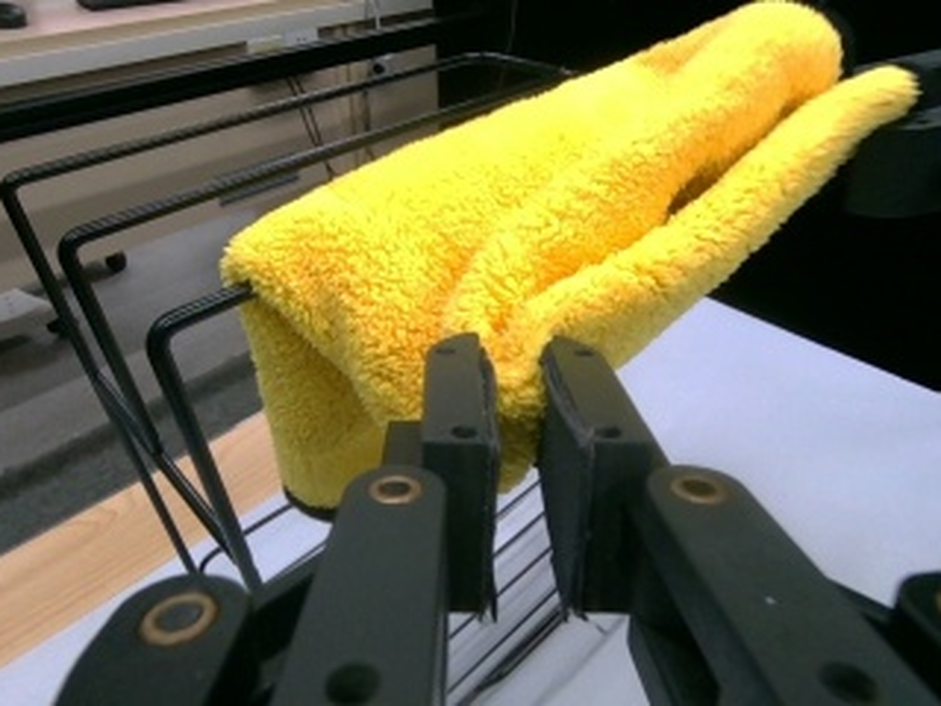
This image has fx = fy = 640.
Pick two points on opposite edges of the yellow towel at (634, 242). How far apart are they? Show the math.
Physical size: about 14.0 cm
Endpoints: (264, 396), (848, 154)
Size in the image = sqrt((848 - 264)^2 + (396 - 154)^2) = 632 px
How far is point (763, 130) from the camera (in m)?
0.152
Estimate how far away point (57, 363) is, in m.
1.551
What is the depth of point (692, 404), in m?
0.487
